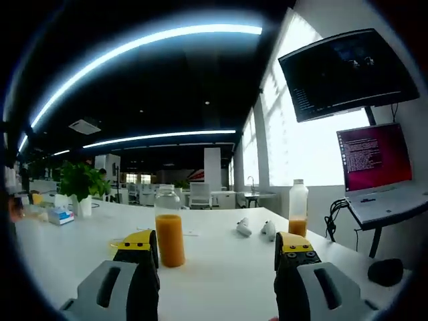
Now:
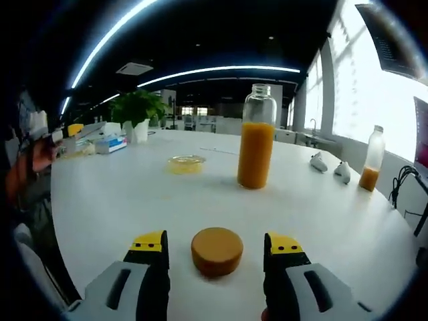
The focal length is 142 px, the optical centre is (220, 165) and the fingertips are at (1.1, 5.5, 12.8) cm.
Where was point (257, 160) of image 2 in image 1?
[170, 244]
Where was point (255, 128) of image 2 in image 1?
[164, 220]
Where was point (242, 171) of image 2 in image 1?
[162, 253]
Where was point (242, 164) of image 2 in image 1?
[161, 248]
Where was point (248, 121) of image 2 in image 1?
[158, 213]
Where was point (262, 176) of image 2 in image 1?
[179, 256]
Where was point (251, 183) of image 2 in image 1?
[171, 263]
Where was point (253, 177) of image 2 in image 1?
[171, 258]
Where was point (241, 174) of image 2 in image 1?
[162, 256]
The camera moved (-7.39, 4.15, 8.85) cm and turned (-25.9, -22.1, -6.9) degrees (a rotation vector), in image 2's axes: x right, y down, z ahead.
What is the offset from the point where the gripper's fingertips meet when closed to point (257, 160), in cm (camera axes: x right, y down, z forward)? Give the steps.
In image 1: (170, 244)
Lens distortion: too large to triangulate
Depth ≈ 27.0 cm
Right of the camera ≈ 7.2 cm
Down from the camera ≈ -0.9 cm
Offset = (right, down, depth) - fingertips = (7.2, -0.9, 27.0) - (1.1, 5.5, 12.8) = (6.1, -6.4, 14.2) cm
Would the fingertips close on that exact spot? no
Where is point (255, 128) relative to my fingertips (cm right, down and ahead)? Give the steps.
In image 1: (164, 220)
Lens distortion: too large to triangulate
Depth ≈ 25.2 cm
Right of the camera ≈ 6.5 cm
Down from the camera ≈ -6.8 cm
Offset = (right, down, depth) - fingertips = (6.5, -6.8, 25.2) - (1.1, 5.5, 12.8) = (5.4, -12.3, 12.4) cm
Would the fingertips close on that exact spot? no
